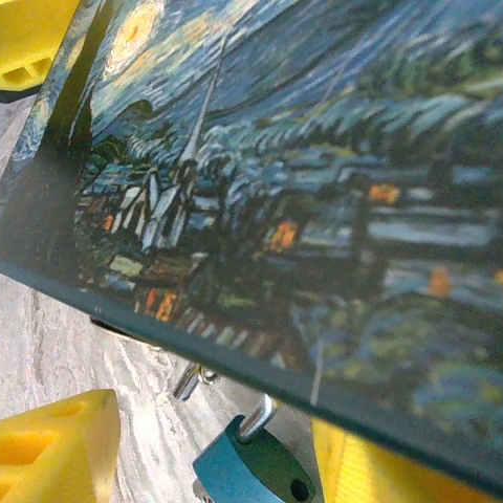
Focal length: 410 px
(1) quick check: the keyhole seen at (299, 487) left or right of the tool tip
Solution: right
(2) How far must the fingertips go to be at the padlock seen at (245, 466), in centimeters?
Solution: 1.5
